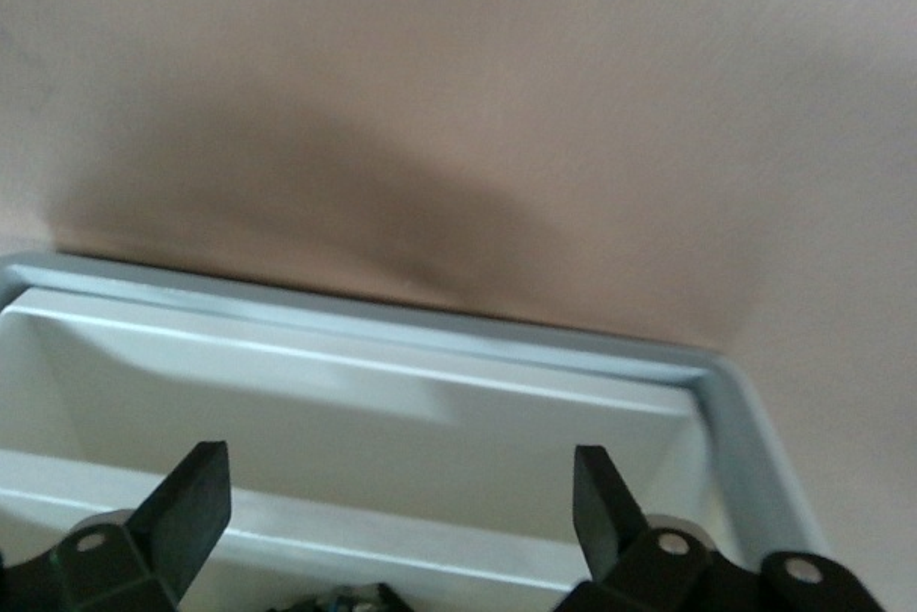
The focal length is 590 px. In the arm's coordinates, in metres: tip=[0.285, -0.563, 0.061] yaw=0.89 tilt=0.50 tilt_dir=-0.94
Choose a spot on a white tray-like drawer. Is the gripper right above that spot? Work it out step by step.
White tray-like drawer: pixel (404, 333)
Where the gripper would land: (425, 363)
Gap right in the picture ≈ -0.009 m
Gap up in the picture ≈ 0.004 m
Picture right, in the arm's axes = (cos(yaw), sin(yaw)) = (cos(0.89), sin(0.89)) = (0.629, 0.777)
Picture up, in the arm's axes = (-sin(yaw), cos(yaw)) = (-0.777, 0.629)
Move = gap right × picture right + gap up × picture up = -0.009 × (0.629, 0.777) + 0.004 × (-0.777, 0.629) = (-0.009, -0.004) m
Target = tip + move = (0.285, -0.563) + (-0.009, -0.004) = (0.276, -0.567) m
Length of the move = √((-0.009)² + (-0.004)²) = 0.010 m
Lined up (within 0.02 m)? 0.010 < 0.02, so yes
